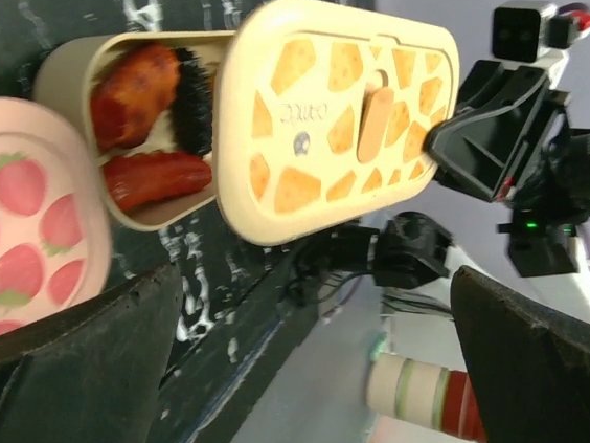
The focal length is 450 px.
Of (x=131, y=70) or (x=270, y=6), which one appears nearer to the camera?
(x=270, y=6)

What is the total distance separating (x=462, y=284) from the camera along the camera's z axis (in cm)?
13.2

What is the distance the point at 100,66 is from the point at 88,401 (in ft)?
0.700

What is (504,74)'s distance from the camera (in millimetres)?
331

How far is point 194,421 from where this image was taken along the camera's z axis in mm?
379

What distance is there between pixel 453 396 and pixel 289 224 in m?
0.719

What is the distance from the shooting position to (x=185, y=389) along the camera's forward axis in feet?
1.197

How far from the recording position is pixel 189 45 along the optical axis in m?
0.301

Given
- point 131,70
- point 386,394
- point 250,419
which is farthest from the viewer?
point 386,394

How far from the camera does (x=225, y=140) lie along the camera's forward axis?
0.165 m

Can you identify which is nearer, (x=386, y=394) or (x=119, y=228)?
(x=119, y=228)

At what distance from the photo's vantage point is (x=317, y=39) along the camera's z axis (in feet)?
0.591

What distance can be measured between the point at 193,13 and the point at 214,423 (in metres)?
0.336

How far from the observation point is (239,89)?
0.526 feet

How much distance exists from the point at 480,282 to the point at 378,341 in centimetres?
81.1

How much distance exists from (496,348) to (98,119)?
0.667 feet

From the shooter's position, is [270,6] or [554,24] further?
[554,24]

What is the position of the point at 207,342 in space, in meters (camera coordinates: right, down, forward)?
(-0.073, 0.102, 0.386)

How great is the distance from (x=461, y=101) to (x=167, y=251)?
0.237m

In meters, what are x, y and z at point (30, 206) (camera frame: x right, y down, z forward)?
(-0.102, -0.006, 0.179)

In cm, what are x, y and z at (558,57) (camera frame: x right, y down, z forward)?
(20.7, -12.9, 34.0)

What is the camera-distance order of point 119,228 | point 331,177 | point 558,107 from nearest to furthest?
1. point 331,177
2. point 119,228
3. point 558,107

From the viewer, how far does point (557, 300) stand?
46.9 cm
